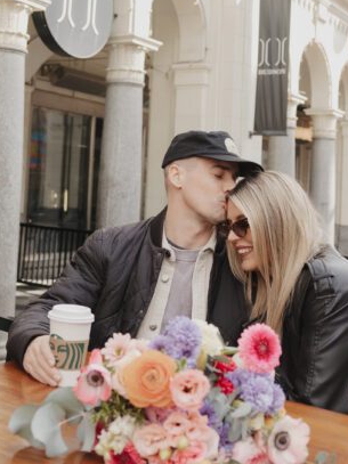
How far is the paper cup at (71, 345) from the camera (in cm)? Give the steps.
Edges: (71, 304), (71, 386)
True span: about 20.2 cm
Span in pixels = 386 - 304 = 82 px
Focal length: about 780 px
Depth = focal length * true span / span in pixels = 780 * 20.2 / 82 = 192.1 cm
